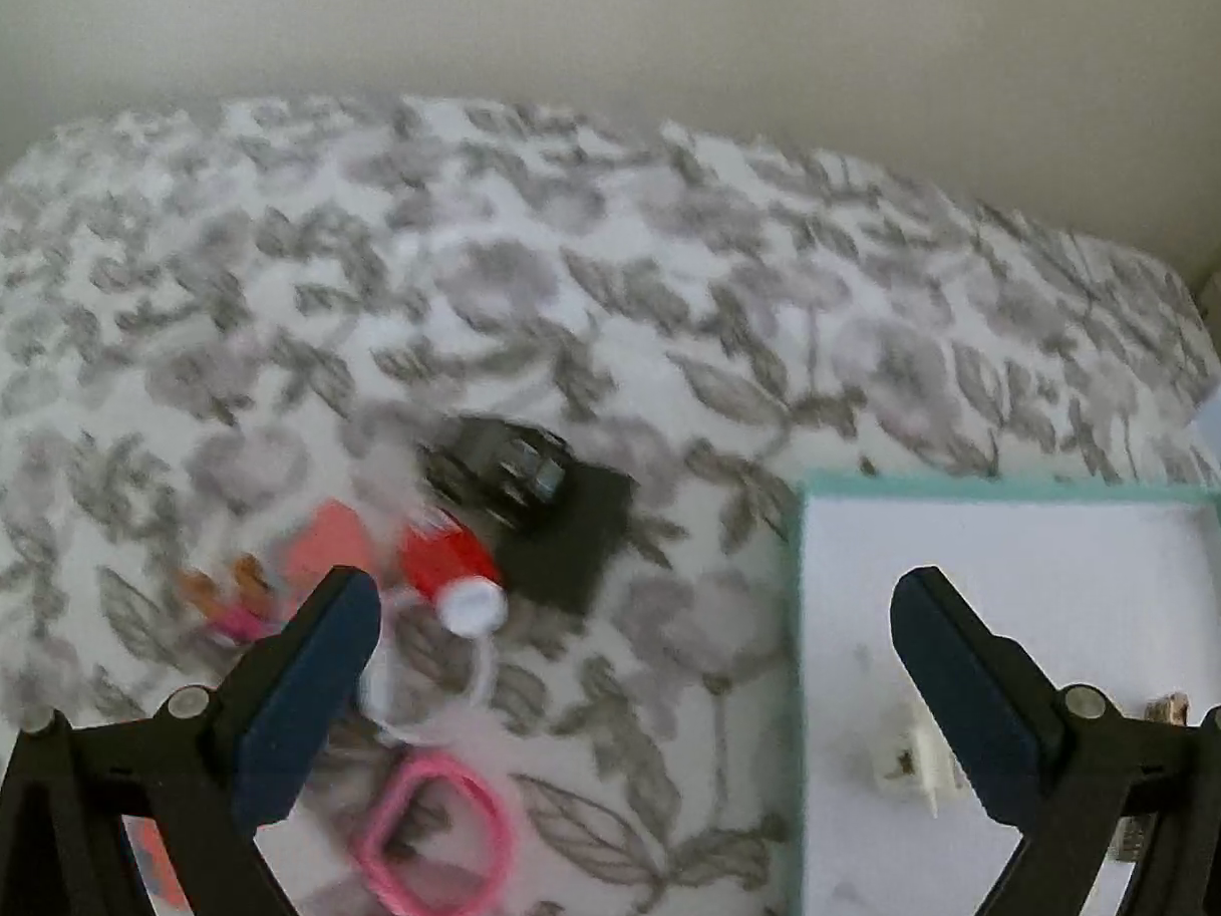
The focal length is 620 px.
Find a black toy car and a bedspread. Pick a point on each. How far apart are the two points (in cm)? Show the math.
Black toy car: at (514, 470), depth ≈ 20.4 cm
Bedspread: at (180, 334), depth ≈ 28.6 cm
Offset across the image ≈ 22.9 cm
Depth offset = 28.6 - 20.4 = 8.2 cm
Distance = sqrt(offset across the image^2 + depth offset^2) = sqrt(22.9^2 + 8.2^2) = 24.3 cm
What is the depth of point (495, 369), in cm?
28.4
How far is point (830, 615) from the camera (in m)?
0.223
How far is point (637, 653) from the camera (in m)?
0.215
